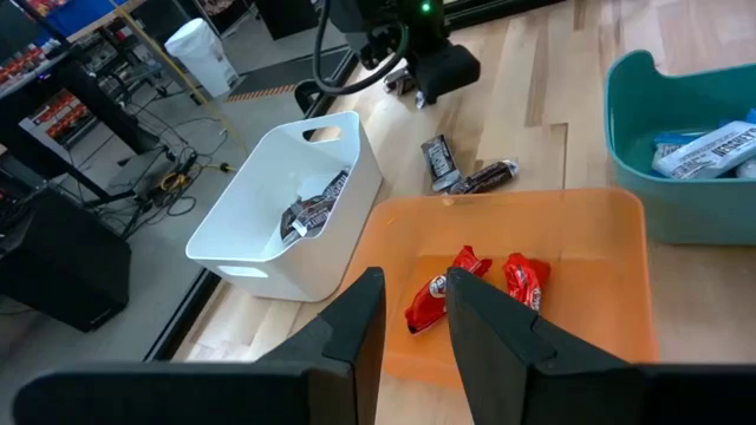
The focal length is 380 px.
- On a centred gripper, which side is a bumper pad against the teal tray @ <699, 210> least needed, right or left?
(a) right (b) left
- b
- If this photo were rotated 180 degrees, would the orange tray @ <573, 228> end up left of centre?
(a) yes (b) no
- a
